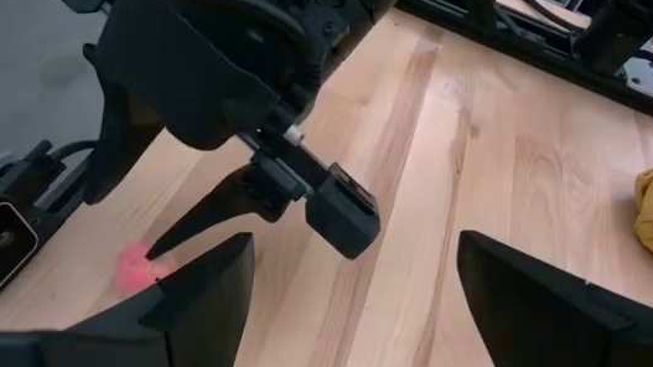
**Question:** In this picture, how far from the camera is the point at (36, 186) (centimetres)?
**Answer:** 21.2

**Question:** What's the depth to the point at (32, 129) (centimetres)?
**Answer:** 116.4

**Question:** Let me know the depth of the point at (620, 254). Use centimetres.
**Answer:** 32.7

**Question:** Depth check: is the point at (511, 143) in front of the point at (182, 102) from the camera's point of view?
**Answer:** no

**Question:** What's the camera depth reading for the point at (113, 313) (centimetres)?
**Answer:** 6.3

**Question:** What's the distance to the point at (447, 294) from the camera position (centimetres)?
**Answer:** 26.8

